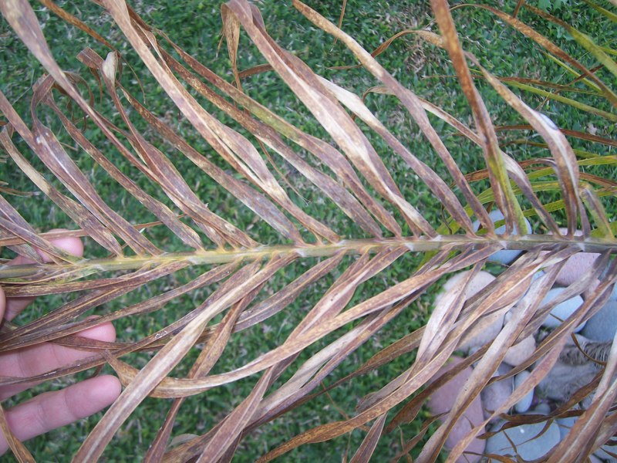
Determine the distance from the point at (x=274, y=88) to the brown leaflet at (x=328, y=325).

Best guess: 12.4 inches.

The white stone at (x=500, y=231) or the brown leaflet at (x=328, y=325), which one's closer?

The brown leaflet is nearer the lens.

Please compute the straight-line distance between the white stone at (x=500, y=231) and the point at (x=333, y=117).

Just about 11.4 inches.

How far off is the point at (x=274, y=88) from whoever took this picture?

It's about 21.8 inches away.

